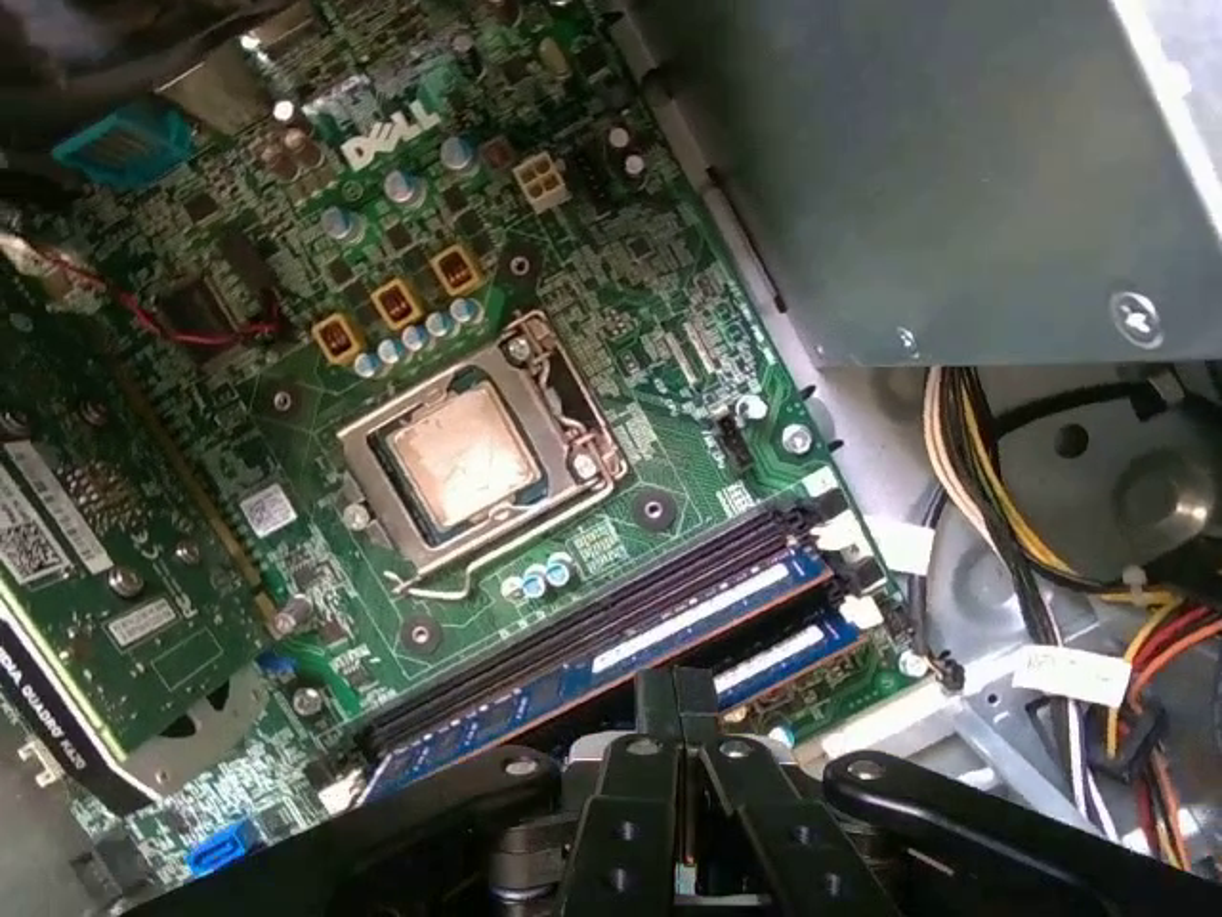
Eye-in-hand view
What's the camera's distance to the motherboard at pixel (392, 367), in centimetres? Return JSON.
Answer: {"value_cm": 20.3}
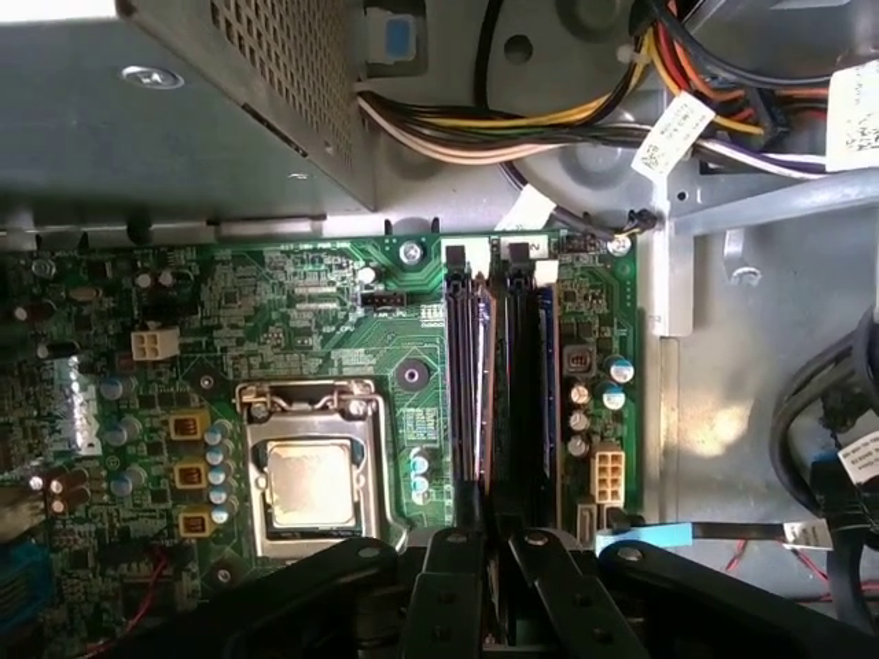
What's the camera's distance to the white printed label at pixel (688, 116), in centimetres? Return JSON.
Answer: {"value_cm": 15.6}
